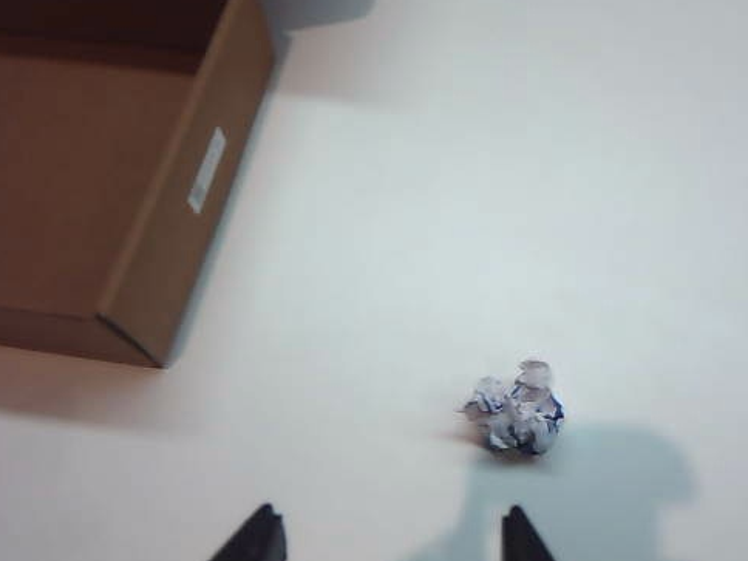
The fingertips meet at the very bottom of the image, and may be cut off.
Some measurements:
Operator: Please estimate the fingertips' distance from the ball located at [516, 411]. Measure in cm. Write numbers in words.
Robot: Twenty centimetres.
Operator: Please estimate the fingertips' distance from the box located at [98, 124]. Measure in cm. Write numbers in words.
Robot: Thirty-six centimetres.
